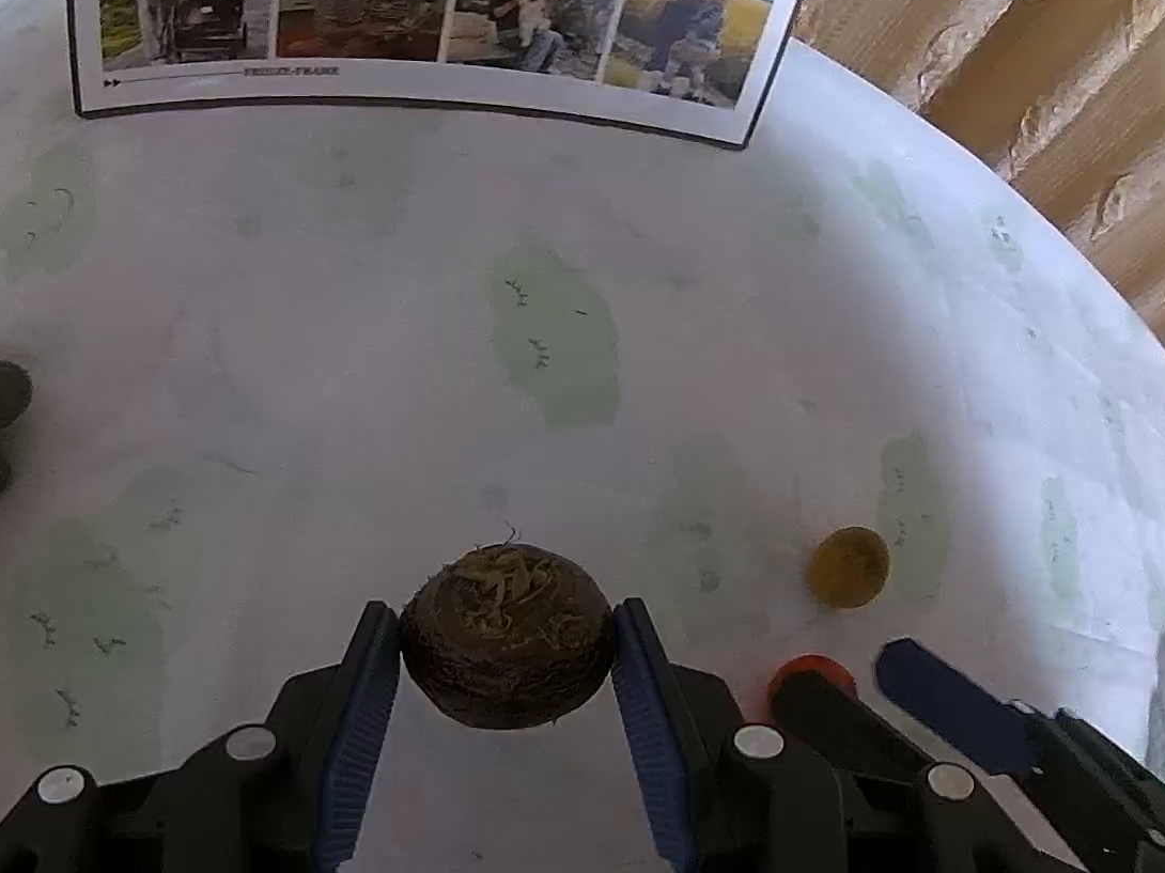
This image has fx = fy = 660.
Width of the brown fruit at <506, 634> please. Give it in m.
Roughly 0.037m
